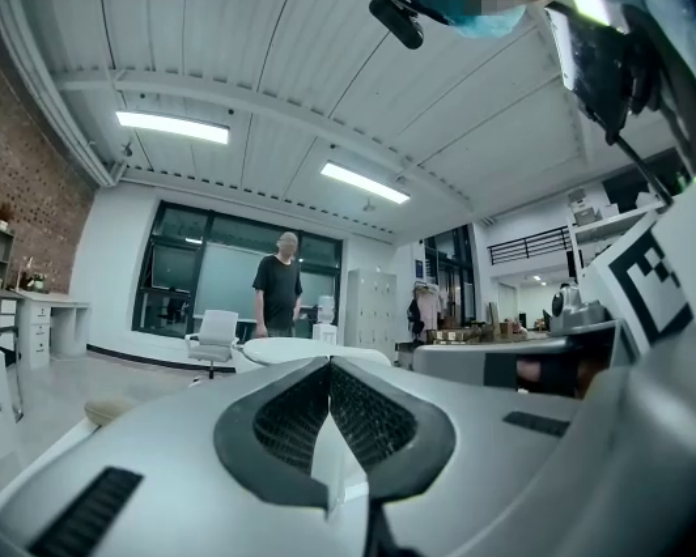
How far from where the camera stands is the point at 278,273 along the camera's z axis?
65.69 inches

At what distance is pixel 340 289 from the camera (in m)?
3.94

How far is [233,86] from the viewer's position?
107.3cm

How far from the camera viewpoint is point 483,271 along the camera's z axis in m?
7.06

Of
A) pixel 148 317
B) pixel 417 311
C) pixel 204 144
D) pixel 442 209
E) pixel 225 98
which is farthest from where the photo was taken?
pixel 417 311

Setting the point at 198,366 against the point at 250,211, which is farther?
the point at 250,211

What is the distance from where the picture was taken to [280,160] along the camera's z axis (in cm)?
216.8

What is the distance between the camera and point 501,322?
7.61 metres

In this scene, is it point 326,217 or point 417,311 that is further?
point 417,311

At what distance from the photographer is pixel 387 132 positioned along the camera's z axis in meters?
1.75

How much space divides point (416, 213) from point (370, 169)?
59.83 inches

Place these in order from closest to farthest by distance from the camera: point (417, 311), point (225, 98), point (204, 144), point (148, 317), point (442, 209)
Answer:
point (225, 98) < point (204, 144) < point (148, 317) < point (442, 209) < point (417, 311)

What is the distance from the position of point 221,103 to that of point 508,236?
9632mm

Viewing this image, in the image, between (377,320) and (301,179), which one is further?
(377,320)

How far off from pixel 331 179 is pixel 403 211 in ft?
4.94

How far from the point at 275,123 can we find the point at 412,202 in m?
2.40

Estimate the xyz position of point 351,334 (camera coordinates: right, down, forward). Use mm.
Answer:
(65, 976, 3427)

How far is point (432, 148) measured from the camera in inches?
75.15

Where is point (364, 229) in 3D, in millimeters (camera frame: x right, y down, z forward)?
(359, -1040, 4114)

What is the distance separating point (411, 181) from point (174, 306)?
4.09m

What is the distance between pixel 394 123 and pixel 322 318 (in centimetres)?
281.2

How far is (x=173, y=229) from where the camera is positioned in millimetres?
2521

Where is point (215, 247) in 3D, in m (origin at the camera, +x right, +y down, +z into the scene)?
(-2.245, -0.491, 2.878)
